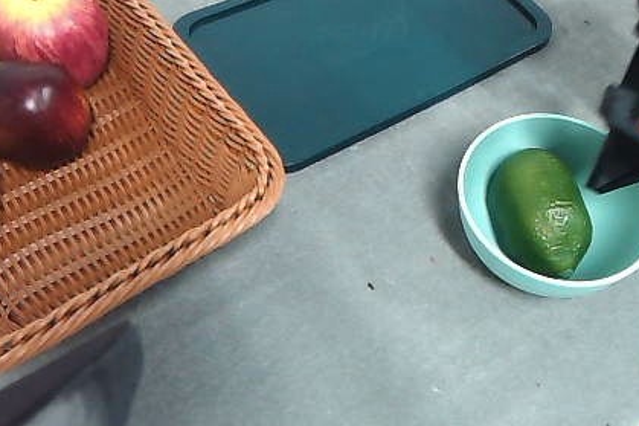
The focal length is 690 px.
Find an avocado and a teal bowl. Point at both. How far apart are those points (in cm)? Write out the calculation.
Avocado: pixel (539, 216), depth ≈ 40.9 cm
Teal bowl: pixel (624, 214), depth ≈ 42.8 cm
Gap across the image ≈ 5.6 cm
Depth gap = 42.8 − 40.9 = 1.9 cm
Distance = √(gap across the image² + depth gap²) = √(5.6² + 1.9²) = 5.9 cm
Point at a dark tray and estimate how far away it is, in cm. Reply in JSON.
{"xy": [333, 54], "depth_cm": 52.5}
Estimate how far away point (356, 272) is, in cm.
42.7
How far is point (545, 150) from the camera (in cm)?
44.2
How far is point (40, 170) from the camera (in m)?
0.432
